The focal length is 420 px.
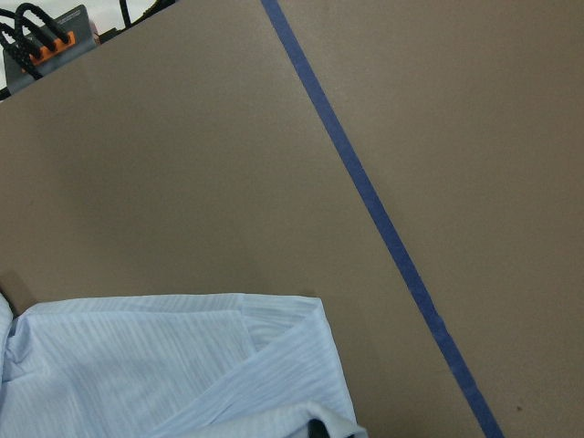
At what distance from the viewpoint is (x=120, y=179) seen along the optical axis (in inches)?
11.66

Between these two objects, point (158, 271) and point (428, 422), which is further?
point (158, 271)

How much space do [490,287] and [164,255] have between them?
21.4cm

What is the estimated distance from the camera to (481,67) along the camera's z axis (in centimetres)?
27.6

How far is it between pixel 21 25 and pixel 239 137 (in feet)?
0.737

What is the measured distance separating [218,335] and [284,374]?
0.050 metres

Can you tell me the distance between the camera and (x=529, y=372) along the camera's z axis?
259 millimetres

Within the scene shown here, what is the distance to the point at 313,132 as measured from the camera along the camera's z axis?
284mm

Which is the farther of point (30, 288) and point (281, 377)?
point (30, 288)

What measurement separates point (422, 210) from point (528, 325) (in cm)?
9.5

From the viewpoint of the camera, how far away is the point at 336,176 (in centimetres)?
28.1

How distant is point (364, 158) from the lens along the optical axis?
0.279 m

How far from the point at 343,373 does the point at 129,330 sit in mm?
146

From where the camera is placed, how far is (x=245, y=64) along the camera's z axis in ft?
0.960

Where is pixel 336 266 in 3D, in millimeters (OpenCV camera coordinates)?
(28, 32, 276)

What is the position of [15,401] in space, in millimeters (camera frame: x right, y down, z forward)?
(-192, 128, 291)

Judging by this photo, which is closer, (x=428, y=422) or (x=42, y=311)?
(x=428, y=422)

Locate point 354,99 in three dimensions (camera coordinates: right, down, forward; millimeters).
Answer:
(41, -80, 283)

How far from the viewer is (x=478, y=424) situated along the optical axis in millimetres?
259

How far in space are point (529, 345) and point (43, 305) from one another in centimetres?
32.1

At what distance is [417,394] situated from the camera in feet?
0.868
